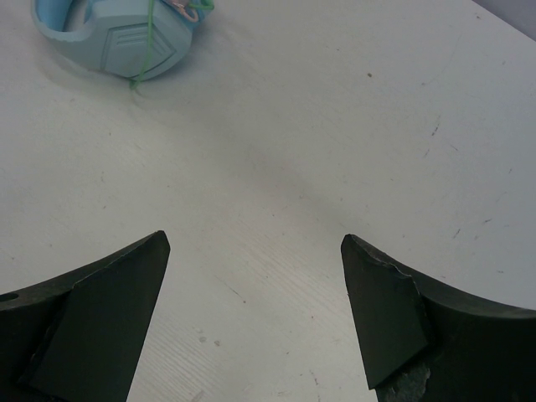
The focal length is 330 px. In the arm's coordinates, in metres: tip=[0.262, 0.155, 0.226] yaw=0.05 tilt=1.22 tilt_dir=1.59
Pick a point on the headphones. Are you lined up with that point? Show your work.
Headphones: pixel (126, 41)
Where the gripper would land, going straight down: (247, 286)
Offset right in the picture ≈ -0.133 m
Offset up in the picture ≈ 0.237 m
Picture right, in the arm's axes = (cos(yaw), sin(yaw)) = (cos(0.05), sin(0.05)) = (0.999, 0.050)
Picture up, in the arm's axes = (-sin(yaw), cos(yaw)) = (-0.050, 0.999)
Move = offset right × picture right + offset up × picture up = -0.133 × (0.999, 0.050) + 0.237 × (-0.050, 0.999) = (-0.145, 0.230) m
New position = tip + move = (0.262, 0.155) + (-0.145, 0.230) = (0.117, 0.385) m
Length of the move = √((-0.145)² + 0.230²) = 0.272 m
Lined up (within 0.02 m)? 0.272 ≥ 0.02, so no
